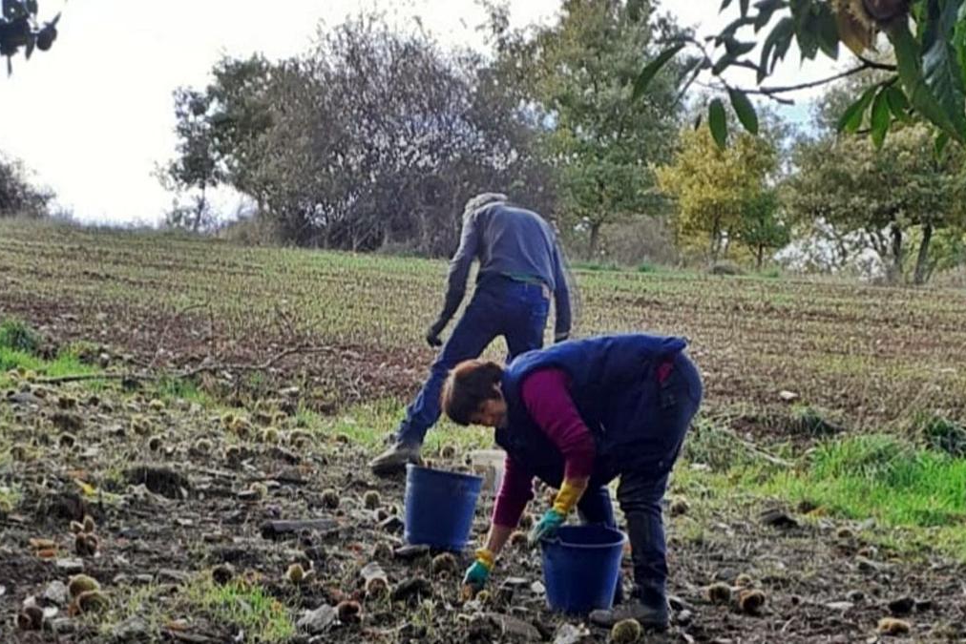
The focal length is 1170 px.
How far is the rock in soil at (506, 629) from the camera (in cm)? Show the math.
Endpoints: (478, 614), (542, 640)
Real size ≈ 18.6 cm
Apparent size = √((542 - 478)² + (640 - 614)²) = 69 px
Distance from the camera = focal length · real size / apparent size = 1170 · 18.6 / 69 = 315.4 cm
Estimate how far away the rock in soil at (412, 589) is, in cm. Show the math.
Endpoints: (391, 591), (430, 587)
Real size ≈ 11.3 cm
Apparent size = √((430 - 391)² + (591 - 587)²) = 39 px
Distance from the camera = focal length · real size / apparent size = 1170 · 11.3 / 39 = 339.0 cm
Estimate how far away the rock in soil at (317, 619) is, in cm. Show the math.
Endpoints: (296, 625), (337, 611)
Real size ≈ 11.5 cm
Apparent size = √((337 - 296)² + (625 - 611)²) = 43 px
Distance from the camera = focal length · real size / apparent size = 1170 · 11.5 / 43 = 312.9 cm
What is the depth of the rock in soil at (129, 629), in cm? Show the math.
Endpoints: (113, 635), (148, 635)
Real size ≈ 8.6 cm
Apparent size = 148 - 113 = 35 px
Distance from the camera = focal length · real size / apparent size = 1170 · 8.6 / 35 = 287.5 cm
